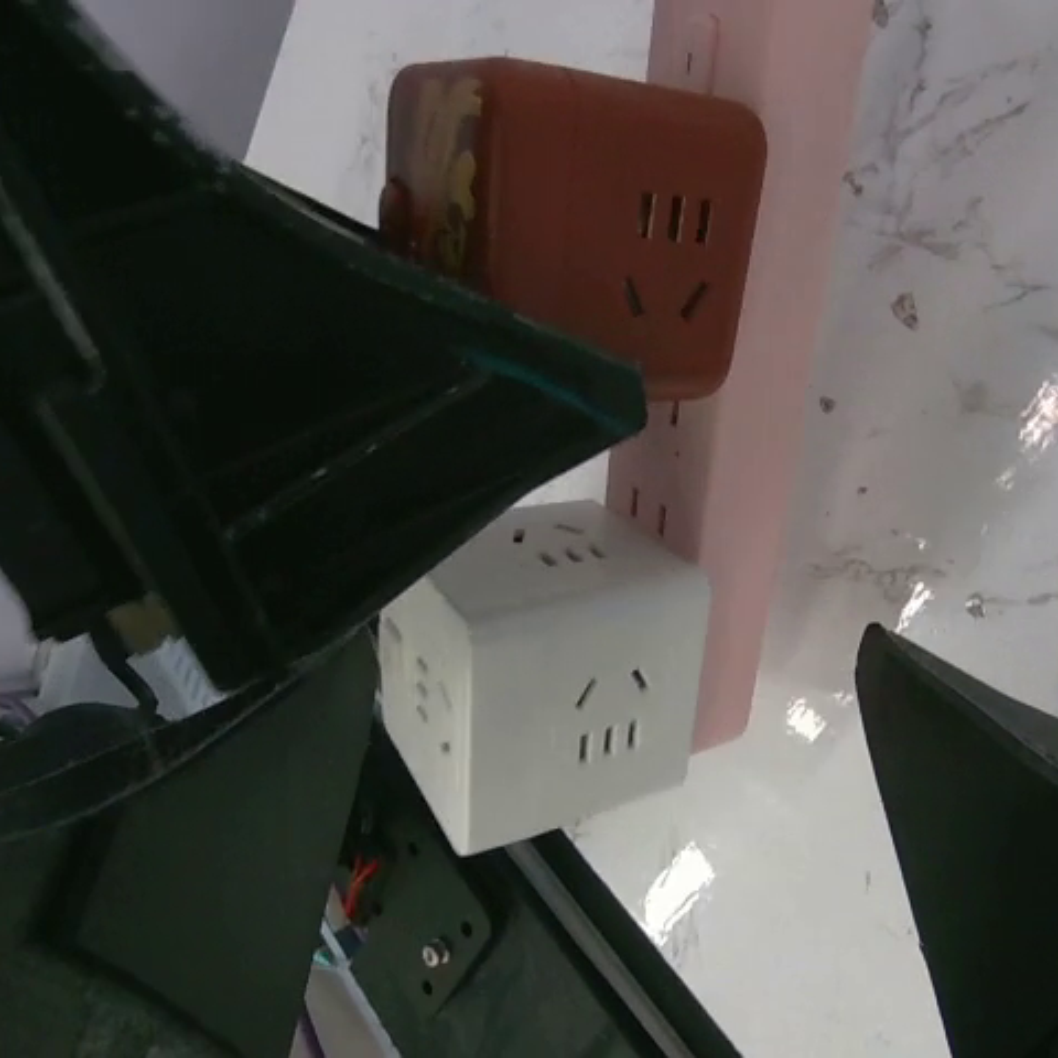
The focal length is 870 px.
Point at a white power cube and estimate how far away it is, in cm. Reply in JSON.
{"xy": [543, 660], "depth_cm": 17.1}
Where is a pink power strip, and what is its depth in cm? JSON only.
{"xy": [699, 479], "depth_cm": 18.7}
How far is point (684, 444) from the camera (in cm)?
18.8
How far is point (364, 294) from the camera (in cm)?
12.2
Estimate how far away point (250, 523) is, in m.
0.117
